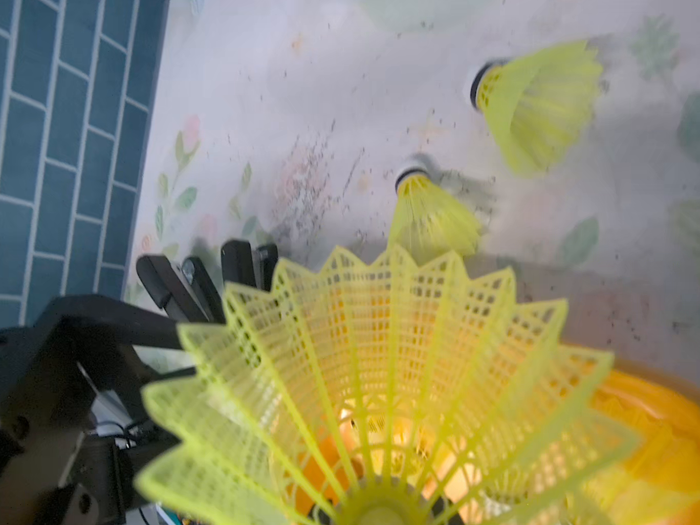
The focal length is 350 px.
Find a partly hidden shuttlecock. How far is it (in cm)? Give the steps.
Position in the image: (534, 93)
Edges: (488, 124), (597, 95)
Size in the image = sqrt((597 - 488)**2 + (124 - 95)**2) = 113 px
True size ~ 7.0 cm
Distance from the camera = focal length * true size / size in the image = 350 * 7.0 / 113 = 21.7 cm
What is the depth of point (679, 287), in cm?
18.7
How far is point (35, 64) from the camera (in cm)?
46.4
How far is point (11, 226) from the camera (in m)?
0.477
